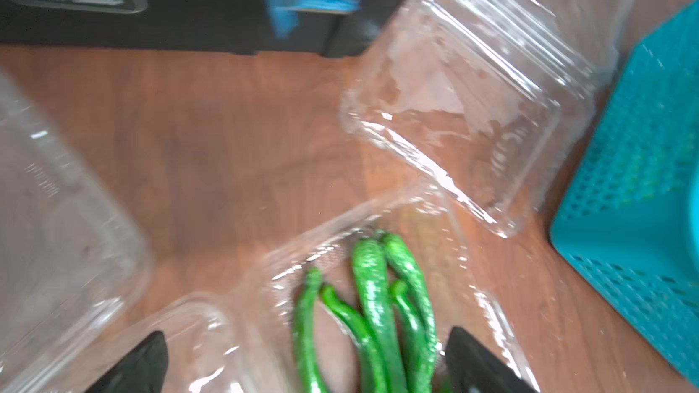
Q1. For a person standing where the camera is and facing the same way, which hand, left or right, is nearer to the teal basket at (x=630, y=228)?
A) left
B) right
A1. B) right

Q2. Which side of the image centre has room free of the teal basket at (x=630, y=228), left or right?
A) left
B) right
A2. A) left

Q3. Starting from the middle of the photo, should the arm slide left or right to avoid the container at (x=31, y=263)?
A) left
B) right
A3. B) right

